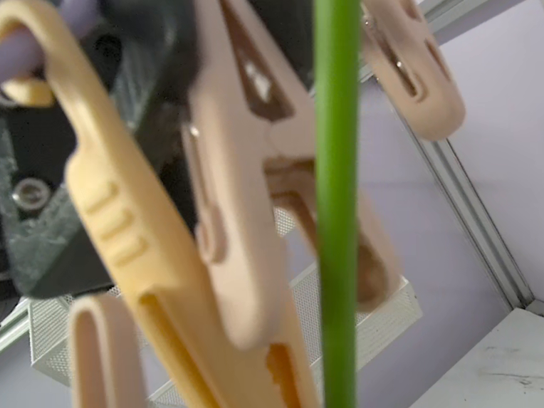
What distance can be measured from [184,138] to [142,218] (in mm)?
13

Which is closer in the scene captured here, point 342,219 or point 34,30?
point 342,219

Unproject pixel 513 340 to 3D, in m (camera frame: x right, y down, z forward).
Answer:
(0.321, 0.169, 0.587)

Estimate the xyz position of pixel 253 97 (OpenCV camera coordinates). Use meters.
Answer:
(-0.002, -0.016, 0.082)

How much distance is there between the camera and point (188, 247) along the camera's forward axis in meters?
0.072

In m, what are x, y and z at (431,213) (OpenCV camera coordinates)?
(0.230, 0.014, 0.657)

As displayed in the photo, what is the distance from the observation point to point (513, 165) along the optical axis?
519 mm

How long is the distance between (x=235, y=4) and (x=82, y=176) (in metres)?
0.035

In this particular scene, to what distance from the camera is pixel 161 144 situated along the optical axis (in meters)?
0.081

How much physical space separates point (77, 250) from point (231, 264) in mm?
49

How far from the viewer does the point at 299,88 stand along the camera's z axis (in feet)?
0.262

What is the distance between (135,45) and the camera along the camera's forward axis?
7.7 cm

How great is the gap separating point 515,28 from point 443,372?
0.460 meters

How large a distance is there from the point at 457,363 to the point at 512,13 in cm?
42.8

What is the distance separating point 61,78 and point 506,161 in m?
0.542

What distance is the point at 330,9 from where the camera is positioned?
5.0 centimetres

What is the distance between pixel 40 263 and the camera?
10.5cm

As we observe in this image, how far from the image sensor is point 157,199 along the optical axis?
7.4 centimetres

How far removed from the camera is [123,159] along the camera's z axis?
75 mm
